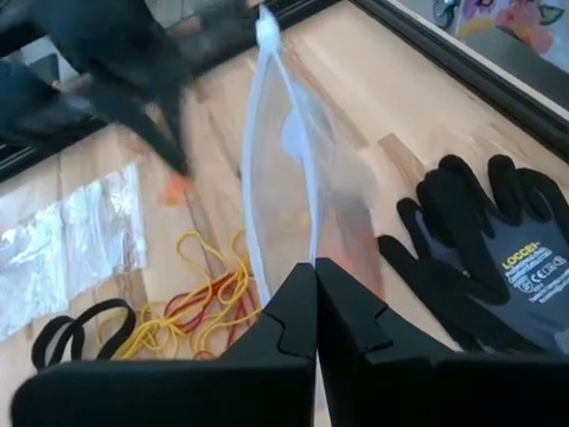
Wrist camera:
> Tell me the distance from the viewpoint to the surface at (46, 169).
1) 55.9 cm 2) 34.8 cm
1
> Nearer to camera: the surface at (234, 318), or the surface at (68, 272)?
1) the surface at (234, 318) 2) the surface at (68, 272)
1
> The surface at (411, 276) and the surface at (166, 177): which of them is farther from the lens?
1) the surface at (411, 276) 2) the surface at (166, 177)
2
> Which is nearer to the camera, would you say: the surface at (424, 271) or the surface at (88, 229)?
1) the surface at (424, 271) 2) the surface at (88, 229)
1
